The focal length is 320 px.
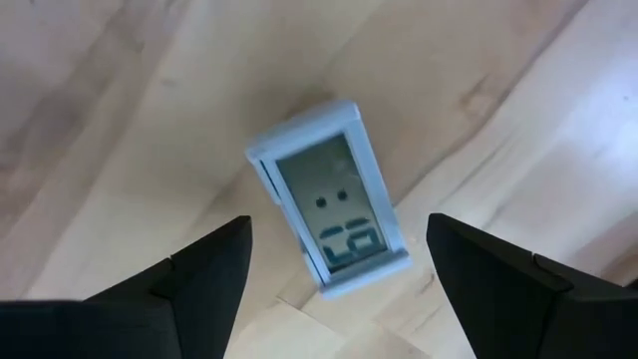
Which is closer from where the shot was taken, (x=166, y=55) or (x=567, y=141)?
(x=166, y=55)

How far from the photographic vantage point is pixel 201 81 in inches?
3.88

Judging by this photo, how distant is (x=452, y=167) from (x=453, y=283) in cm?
4.7

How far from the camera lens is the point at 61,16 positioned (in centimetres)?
8.7

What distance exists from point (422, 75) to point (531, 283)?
7.1 cm

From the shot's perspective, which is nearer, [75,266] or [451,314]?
[75,266]

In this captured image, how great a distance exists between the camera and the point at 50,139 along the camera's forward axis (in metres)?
0.098

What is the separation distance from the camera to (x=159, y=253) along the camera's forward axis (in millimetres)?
116

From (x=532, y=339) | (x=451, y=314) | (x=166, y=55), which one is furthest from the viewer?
(x=451, y=314)

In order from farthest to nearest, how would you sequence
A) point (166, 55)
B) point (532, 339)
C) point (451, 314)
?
point (451, 314) → point (166, 55) → point (532, 339)

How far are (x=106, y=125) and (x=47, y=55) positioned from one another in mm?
23

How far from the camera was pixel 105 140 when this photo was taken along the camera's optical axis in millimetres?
100

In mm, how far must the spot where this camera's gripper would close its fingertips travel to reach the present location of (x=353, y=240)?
3

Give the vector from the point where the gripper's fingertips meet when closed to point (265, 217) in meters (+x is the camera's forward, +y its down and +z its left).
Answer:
(0.009, -0.004, 0.029)

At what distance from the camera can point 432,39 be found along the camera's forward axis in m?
0.105

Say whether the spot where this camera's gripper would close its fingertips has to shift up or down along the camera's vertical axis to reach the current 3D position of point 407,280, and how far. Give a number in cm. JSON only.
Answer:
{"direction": "down", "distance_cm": 2.6}

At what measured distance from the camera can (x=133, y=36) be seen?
0.092 metres

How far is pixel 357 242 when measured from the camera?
0.110 m

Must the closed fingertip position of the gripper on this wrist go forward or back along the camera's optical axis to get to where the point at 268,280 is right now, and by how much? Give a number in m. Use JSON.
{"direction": "forward", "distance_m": 0.019}

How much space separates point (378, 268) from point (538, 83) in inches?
3.45

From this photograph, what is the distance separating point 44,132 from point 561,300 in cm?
13.6

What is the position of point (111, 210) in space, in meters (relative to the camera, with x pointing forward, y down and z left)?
(0.108, 0.011, 0.069)

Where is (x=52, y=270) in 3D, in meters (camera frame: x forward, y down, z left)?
(0.112, 0.033, 0.092)

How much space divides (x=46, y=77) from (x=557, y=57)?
16.4 cm

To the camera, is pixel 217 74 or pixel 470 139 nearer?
pixel 217 74

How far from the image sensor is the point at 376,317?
0.470 ft

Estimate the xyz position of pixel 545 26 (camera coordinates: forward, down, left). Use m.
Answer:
(0.109, -0.051, -0.077)
